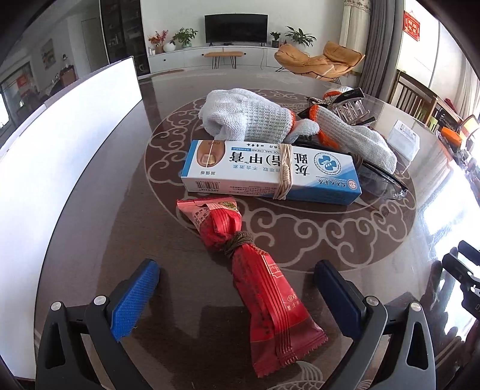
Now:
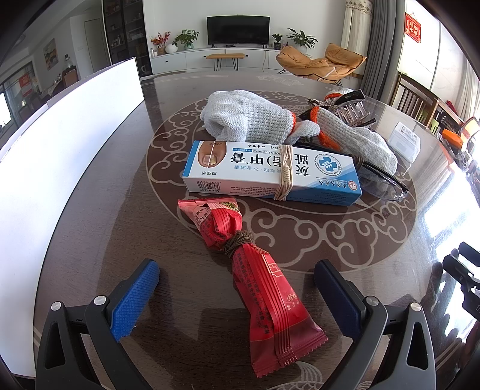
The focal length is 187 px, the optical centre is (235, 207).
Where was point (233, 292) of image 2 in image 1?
[233, 293]
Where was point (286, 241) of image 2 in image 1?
[285, 240]
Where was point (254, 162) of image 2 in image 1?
[253, 161]
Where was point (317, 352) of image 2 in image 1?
[318, 351]
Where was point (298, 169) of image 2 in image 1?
[298, 168]
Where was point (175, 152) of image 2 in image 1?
[173, 152]
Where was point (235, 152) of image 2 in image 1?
[233, 151]
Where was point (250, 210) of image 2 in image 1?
[250, 209]
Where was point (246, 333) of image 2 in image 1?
[246, 333]
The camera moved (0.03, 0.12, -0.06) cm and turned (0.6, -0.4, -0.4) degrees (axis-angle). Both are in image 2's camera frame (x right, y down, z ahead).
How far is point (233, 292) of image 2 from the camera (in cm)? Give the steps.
Same point in image 1: (233, 293)
Lens distortion: too large to triangulate
Estimated depth ≈ 10.1 cm
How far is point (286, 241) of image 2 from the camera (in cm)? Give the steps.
Same point in image 1: (285, 240)
Lens distortion: small
Without the rotation = (285, 240) rotated by (-0.6, 0.4, 0.4) degrees = (286, 242)
Parallax in y = 242 − 241 = 1 px, too small to triangulate
Estimated depth ≈ 12.1 cm
